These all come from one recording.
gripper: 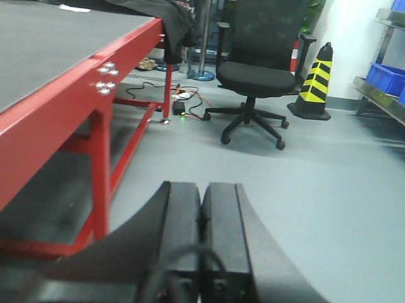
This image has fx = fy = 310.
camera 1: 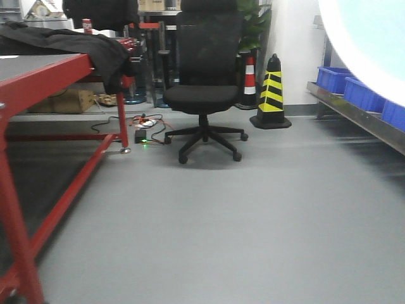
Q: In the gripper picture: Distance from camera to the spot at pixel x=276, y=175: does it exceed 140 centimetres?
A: Yes.
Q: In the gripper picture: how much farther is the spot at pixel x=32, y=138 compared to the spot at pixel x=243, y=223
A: 33 centimetres.
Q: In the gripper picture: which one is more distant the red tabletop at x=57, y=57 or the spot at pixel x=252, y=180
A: The spot at pixel x=252, y=180.
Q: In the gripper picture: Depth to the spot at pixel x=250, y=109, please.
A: 223 centimetres.
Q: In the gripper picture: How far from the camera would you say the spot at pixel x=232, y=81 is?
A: 191 centimetres.
